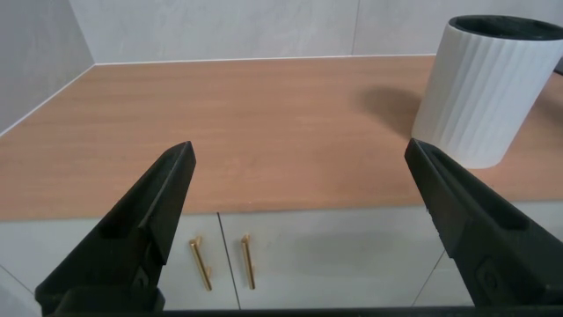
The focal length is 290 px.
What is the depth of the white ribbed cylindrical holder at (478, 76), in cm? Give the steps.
Actual size ≈ 14.4 cm
Endpoints: (437, 53), (530, 107)
Size in pixels = sqrt((530 - 437)^2 + (107 - 53)^2) = 108 px
Depth = focal length * actual size / size in pixels = 290 * 14.4 / 108 = 38.7 cm
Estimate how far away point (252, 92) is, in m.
0.684
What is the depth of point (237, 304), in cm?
63.0
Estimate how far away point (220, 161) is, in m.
0.467
